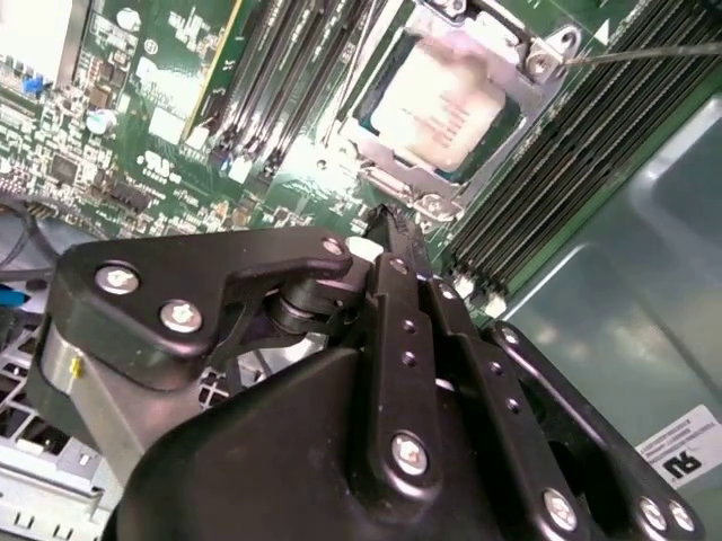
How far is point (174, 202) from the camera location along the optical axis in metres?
0.216

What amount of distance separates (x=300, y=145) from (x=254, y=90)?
2.9 centimetres

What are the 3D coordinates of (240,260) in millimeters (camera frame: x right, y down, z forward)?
(-25, -1, 94)

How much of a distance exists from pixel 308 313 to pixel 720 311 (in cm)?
12.8

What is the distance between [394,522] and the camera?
0.201 feet

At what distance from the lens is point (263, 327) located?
11.1 cm

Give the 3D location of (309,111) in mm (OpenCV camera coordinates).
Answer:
(-21, -66, 188)

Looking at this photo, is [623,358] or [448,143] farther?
[448,143]

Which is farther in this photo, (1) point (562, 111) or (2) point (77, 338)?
(1) point (562, 111)

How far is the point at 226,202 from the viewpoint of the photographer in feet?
0.704

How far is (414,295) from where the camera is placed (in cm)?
11.5

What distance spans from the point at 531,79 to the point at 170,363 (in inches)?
6.76

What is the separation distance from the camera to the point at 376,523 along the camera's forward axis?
0.061 metres

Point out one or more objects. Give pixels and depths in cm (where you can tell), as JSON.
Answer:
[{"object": "thin latch rod", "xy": [654, 51]}, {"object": "metal-framed socket", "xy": [434, 192], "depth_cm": 20.2}, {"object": "green motherboard", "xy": [170, 135], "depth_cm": 19.8}, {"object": "cpu", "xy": [442, 104], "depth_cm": 17.8}]

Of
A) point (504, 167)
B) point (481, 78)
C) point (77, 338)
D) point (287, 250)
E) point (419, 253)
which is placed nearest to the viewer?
point (77, 338)

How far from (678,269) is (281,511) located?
0.163m

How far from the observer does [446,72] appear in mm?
172

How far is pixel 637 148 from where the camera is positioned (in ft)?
0.617
